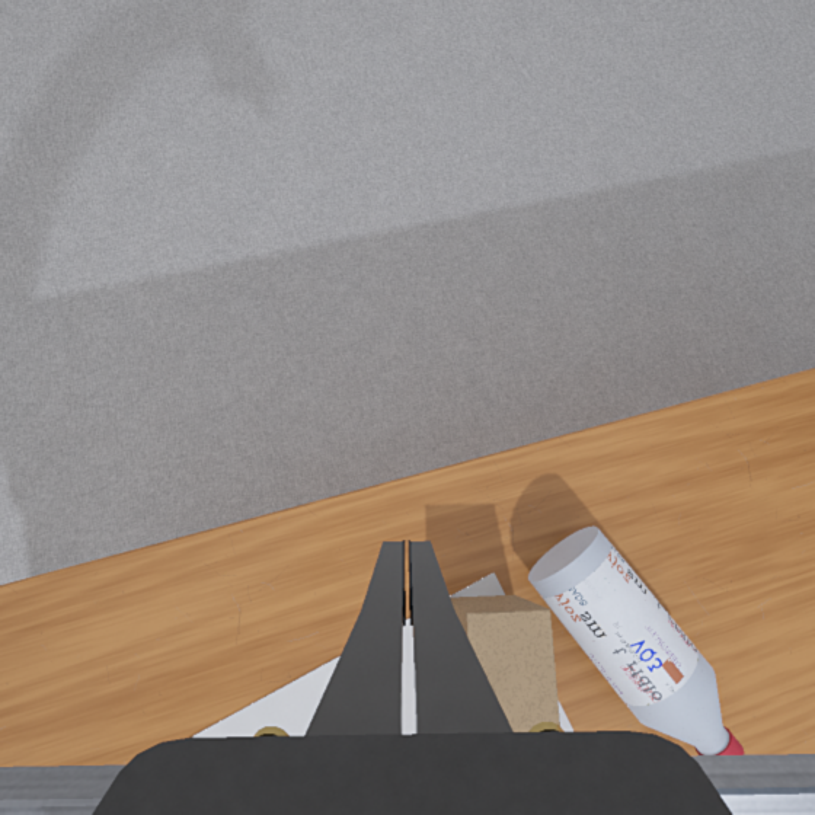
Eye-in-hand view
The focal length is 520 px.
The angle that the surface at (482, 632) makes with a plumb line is 90°.
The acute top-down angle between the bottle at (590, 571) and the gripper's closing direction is 53°.
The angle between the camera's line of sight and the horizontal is 76°.
